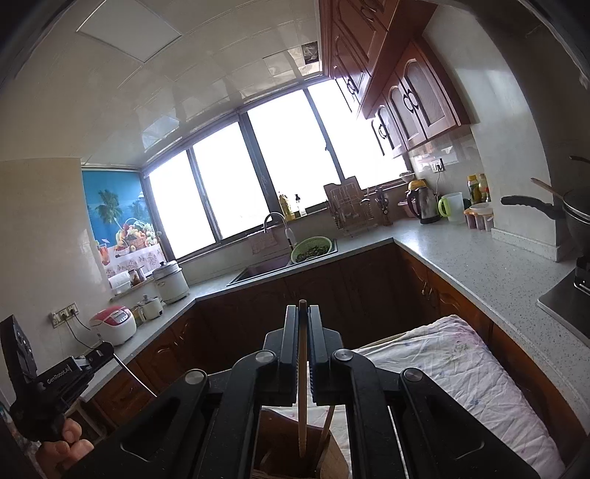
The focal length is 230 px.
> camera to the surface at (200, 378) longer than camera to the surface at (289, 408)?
no
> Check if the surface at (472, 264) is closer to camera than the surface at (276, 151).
yes
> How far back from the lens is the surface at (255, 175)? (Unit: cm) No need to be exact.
204 centimeters
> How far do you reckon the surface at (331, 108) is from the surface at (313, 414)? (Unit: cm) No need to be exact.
223 centimeters
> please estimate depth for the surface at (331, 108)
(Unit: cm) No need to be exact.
181 centimeters
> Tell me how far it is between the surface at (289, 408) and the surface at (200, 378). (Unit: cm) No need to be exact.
46 centimeters
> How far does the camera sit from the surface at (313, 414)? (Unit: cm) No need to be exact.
38 centimeters
